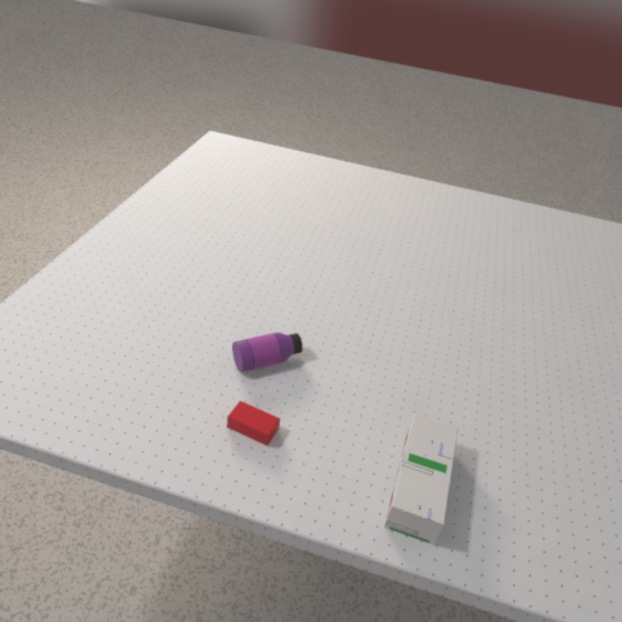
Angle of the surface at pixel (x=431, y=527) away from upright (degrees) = 1
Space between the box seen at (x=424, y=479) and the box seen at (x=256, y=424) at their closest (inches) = 6
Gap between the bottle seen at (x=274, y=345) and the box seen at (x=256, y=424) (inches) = 2
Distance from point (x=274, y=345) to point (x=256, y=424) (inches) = 5
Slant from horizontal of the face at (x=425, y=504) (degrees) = 0
